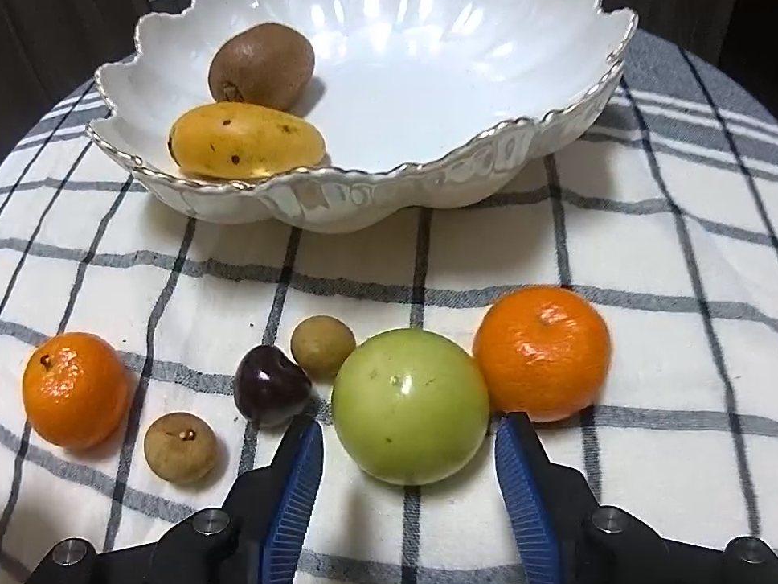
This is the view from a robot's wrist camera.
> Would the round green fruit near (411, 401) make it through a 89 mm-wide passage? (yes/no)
Yes
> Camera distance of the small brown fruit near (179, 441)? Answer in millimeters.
Approx. 149 mm
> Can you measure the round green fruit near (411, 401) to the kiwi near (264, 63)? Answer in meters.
Approx. 0.199 m
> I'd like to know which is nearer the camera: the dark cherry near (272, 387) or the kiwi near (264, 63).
The dark cherry
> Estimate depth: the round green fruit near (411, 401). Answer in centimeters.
Approx. 12.9 cm
